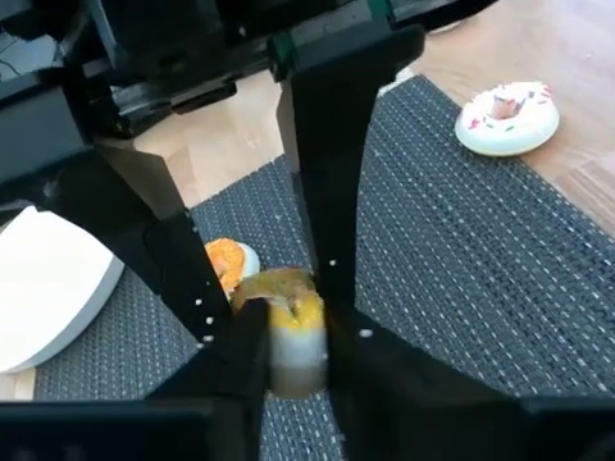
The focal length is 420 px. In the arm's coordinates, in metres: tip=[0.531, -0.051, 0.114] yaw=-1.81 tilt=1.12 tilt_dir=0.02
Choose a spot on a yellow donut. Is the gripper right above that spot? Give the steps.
Yellow donut: pixel (282, 336)
Going straight down, the gripper lands at: (288, 307)
Error right in the picture ≈ 0.004 m
Error up in the picture ≈ -0.016 m
Picture right, in the arm's axes = (cos(yaw), sin(yaw)) = (cos(-1.81), sin(-1.81)) = (-0.237, -0.972)
Picture up, in the arm's axes = (-sin(yaw), cos(yaw)) = (0.972, -0.237)
Move = error right × picture right + error up × picture up = 0.004 × (-0.237, -0.972) + (-0.016) × (0.972, -0.237) = (-0.017, 0.000) m
New position = tip + move = (0.531, -0.051) + (-0.017, 0.000) = (0.514, -0.051) m
Length of the move = √((-0.017)² + 0.000²) = 0.017 m
Lined up (within 0.02 m)? 0.017 < 0.02, so yes
